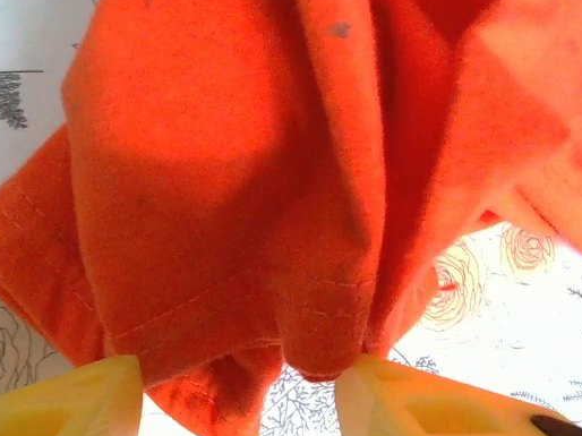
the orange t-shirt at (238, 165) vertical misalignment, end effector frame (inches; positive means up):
1.7
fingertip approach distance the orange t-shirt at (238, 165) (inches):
0.4
